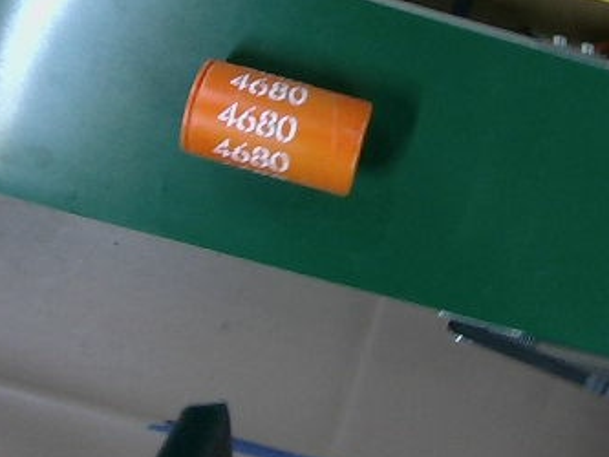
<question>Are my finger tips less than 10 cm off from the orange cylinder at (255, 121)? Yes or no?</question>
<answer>No</answer>
